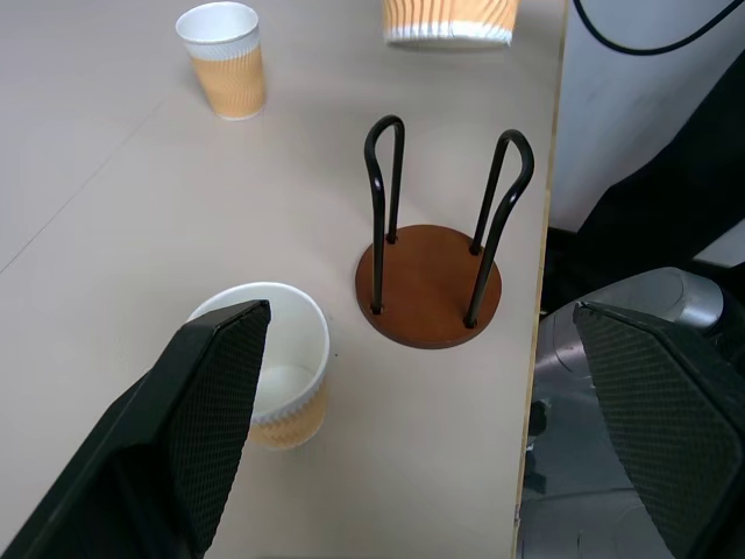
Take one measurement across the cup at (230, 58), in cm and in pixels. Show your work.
Real span ≈ 6.2 cm
Endpoints: (197, 73), (260, 45)
Span in the image = sqrt((260 - 197)^2 + (73 - 45)^2) = 69 px
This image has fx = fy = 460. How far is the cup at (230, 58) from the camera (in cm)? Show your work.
Depth = focal length * real span / span in the image = 460 * 6.2 / 69 = 41.3 cm
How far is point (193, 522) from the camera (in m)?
0.067
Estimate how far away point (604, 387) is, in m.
0.093
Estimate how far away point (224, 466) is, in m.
0.077
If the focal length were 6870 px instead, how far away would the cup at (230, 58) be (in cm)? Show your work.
Depth = focal length * real span / span in the image = 6870 * 6.2 / 69 = 617.3 cm
